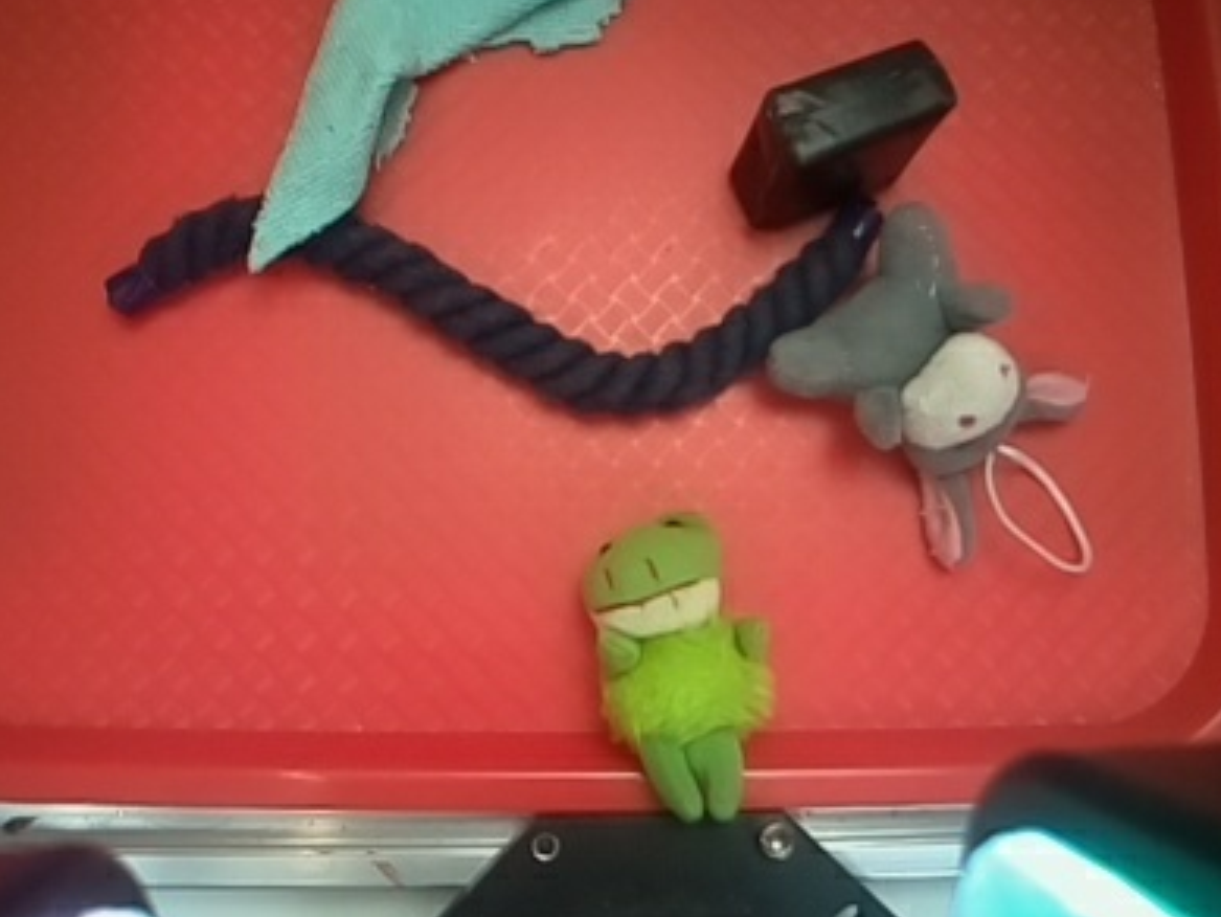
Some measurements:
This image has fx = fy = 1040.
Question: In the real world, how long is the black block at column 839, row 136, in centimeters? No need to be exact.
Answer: 6

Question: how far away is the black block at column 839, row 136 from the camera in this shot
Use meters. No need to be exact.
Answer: 0.26

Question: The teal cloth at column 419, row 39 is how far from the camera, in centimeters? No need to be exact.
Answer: 29

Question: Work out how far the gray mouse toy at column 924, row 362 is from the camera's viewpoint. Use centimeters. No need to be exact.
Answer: 27

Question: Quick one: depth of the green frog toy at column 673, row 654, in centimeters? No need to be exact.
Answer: 25

